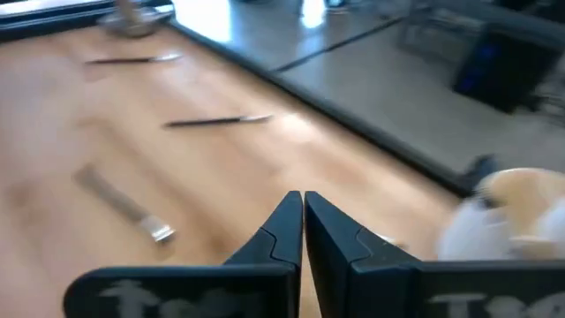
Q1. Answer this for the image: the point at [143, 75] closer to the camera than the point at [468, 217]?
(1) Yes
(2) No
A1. 2

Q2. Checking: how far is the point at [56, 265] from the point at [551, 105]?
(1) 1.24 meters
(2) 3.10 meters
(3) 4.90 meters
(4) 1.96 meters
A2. 2

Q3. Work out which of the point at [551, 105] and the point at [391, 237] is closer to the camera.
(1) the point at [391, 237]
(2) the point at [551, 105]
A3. 1

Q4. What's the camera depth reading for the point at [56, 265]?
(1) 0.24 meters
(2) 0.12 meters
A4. 1

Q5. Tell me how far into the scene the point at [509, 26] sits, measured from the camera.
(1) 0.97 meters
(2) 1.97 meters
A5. 2

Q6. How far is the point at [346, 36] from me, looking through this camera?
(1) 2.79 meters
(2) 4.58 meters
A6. 1

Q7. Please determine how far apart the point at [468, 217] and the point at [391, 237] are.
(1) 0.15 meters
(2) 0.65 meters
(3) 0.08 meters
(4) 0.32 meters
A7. 3

